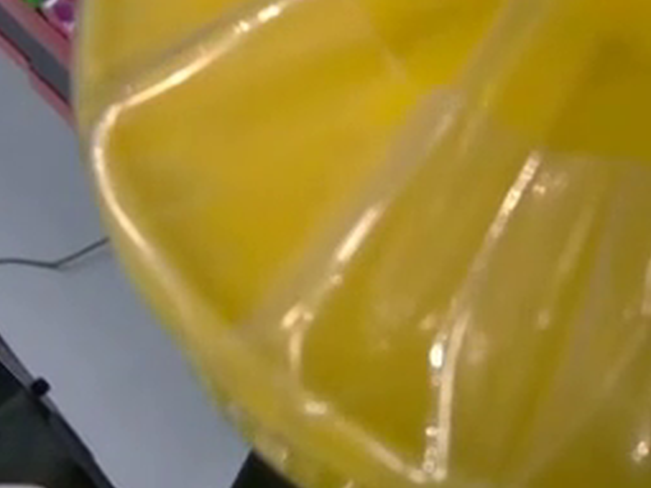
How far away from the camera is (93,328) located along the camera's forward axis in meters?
1.488

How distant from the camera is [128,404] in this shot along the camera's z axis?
1.396 meters

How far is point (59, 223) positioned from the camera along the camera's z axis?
1.602 metres

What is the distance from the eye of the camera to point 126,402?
1.400m

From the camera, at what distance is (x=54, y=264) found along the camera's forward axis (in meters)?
1.574

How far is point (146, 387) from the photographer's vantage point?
4.579ft
